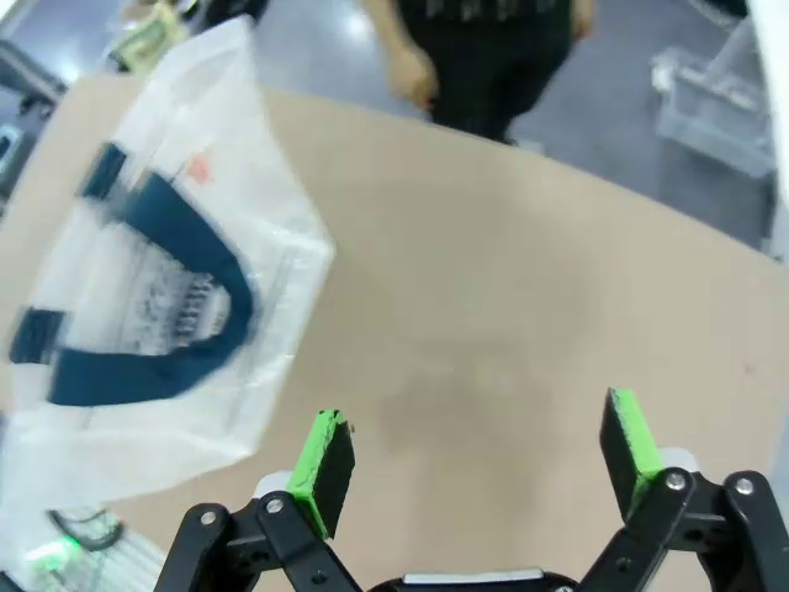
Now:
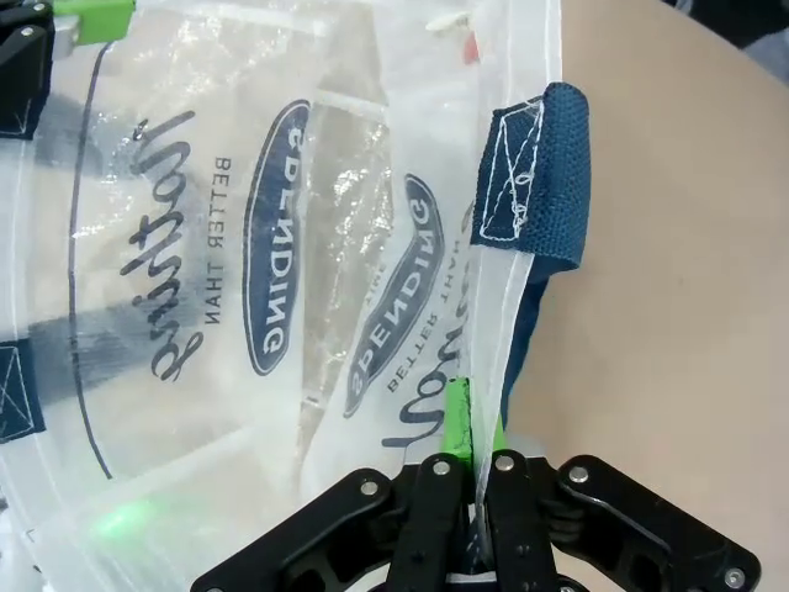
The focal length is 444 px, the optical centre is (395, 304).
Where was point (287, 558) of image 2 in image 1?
on the gripper
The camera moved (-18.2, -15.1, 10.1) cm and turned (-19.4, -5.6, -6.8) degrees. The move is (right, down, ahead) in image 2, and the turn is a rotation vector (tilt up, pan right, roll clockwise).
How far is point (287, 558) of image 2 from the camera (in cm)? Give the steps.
Same point in image 1: it moves with the camera, so can't triangulate
Estimated depth ≈ 7.5 cm
